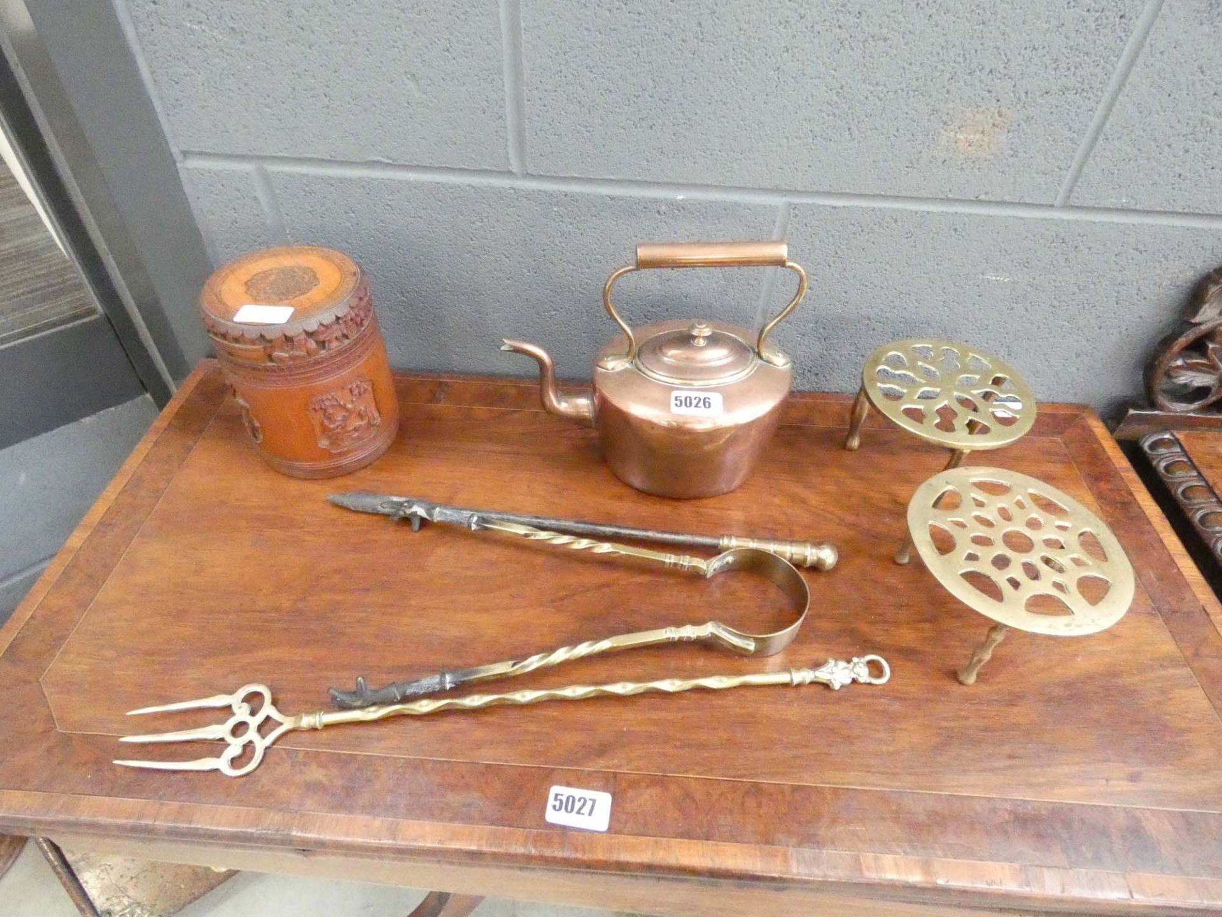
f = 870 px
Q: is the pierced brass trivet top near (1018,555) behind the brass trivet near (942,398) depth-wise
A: no
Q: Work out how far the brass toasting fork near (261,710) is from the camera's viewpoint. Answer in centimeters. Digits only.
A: 60.4
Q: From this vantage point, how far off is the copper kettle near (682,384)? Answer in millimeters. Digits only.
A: 683
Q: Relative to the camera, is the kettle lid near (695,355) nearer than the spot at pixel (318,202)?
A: yes
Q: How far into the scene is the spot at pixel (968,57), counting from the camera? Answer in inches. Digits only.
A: 26.7
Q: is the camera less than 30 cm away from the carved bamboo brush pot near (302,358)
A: no
